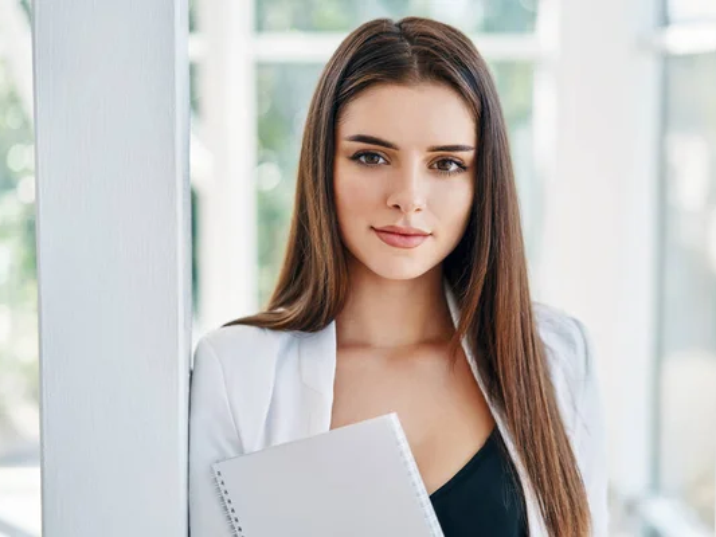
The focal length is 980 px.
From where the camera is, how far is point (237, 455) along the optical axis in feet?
4.00

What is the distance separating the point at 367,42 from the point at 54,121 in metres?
0.50

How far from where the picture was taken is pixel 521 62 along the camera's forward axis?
360cm

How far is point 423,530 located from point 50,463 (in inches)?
17.7

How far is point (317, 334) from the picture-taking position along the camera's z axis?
141cm

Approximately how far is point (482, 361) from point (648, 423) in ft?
6.16

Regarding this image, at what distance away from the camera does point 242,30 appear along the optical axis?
3489 mm

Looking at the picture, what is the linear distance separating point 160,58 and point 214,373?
1.37 ft

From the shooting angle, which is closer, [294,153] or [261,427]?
[261,427]

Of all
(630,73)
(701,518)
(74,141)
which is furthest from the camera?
(630,73)

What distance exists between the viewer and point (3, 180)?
3526 millimetres

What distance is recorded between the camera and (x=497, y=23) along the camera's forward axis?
356 centimetres

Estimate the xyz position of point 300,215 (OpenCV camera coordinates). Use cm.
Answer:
(-9, -8, 147)

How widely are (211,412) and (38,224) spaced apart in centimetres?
32

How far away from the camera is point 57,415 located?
108 cm

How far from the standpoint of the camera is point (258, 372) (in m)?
1.31

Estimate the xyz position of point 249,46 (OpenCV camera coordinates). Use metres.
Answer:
(-0.39, -0.80, 3.51)

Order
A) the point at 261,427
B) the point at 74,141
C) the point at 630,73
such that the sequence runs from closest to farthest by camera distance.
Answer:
the point at 74,141
the point at 261,427
the point at 630,73

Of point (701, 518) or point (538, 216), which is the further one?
point (538, 216)

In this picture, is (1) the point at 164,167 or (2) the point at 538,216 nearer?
(1) the point at 164,167

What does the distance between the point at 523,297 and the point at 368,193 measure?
0.29 metres

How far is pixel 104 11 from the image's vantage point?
41.2 inches

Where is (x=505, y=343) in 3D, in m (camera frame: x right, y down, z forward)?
(0.22, 0.11, 1.43)
